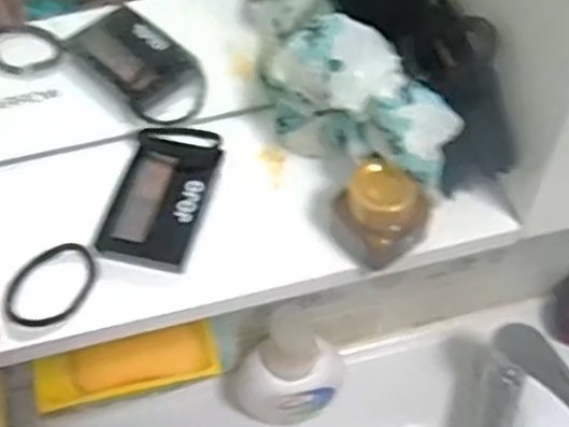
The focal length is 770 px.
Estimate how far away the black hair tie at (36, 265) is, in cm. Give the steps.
Opposite edges: (10, 321), (88, 249)
Physical size ≈ 5.2 cm
Apparent size = √((88 − 10)² + (321 − 249)²) = 106 px
Distance = focal length × physical size / apparent size = 770 × 5.2 / 106 = 37.8 cm
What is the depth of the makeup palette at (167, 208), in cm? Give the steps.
Opposite edges: (188, 127), (134, 264)
Physical size ≈ 7.5 cm
Apparent size = √((188 − 134)² + (264 − 127)²) = 147 px
Distance = focal length × physical size / apparent size = 770 × 7.5 / 147 = 39.3 cm
